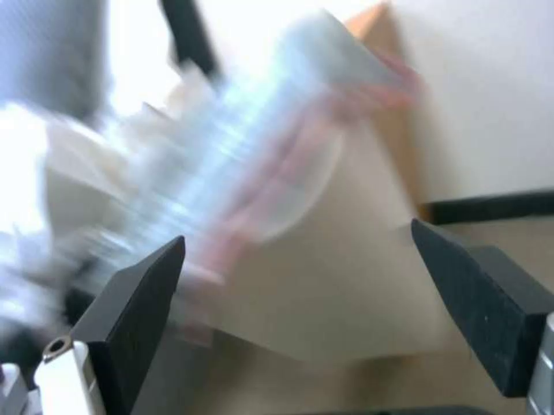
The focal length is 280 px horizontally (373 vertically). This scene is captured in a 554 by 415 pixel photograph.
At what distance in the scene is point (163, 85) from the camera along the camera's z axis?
664 mm

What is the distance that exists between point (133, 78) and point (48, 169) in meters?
0.41

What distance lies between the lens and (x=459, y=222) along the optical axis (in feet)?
2.31

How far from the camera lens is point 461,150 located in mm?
638

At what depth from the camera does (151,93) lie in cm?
65.2

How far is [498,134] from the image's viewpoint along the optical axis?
0.59m

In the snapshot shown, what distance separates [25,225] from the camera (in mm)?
361

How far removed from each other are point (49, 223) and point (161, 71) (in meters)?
0.44

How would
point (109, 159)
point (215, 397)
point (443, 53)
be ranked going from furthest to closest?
point (215, 397)
point (443, 53)
point (109, 159)

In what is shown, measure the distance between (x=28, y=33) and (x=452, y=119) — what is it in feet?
3.00

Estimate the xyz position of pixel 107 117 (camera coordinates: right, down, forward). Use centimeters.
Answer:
(-41.0, -16.8, 68.3)

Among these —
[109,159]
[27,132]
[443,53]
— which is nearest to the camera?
[27,132]

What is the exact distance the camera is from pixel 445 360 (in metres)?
0.51

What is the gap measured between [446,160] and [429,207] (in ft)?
0.36

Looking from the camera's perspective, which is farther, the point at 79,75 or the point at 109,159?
the point at 79,75

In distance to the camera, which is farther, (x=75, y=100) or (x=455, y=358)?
(x=75, y=100)

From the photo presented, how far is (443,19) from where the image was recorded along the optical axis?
0.54m

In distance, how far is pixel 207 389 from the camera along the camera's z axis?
2.345 ft

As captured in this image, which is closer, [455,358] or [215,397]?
[455,358]

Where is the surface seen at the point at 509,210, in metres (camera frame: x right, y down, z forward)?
(0.545, 0.002, 0.640)

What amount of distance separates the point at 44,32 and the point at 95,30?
0.328 ft

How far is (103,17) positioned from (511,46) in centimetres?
87.4

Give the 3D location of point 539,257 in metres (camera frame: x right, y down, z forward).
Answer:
(0.533, 0.074, 0.554)
